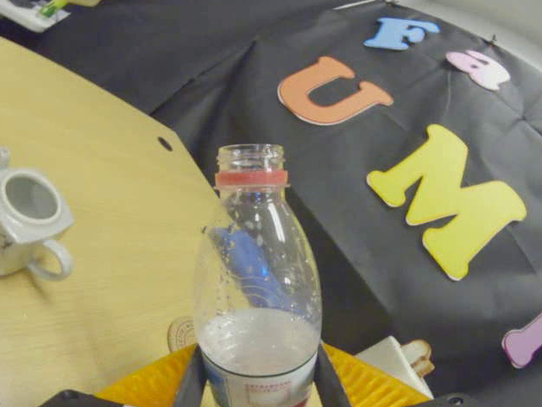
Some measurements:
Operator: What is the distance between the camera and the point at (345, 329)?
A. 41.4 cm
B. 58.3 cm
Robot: B
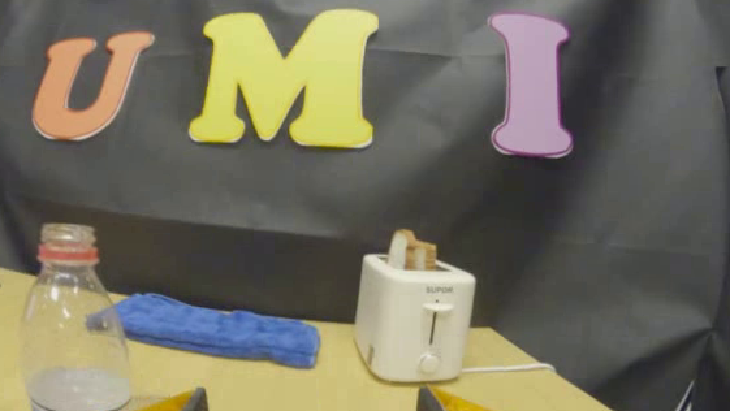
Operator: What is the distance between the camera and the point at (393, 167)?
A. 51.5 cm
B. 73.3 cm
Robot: B
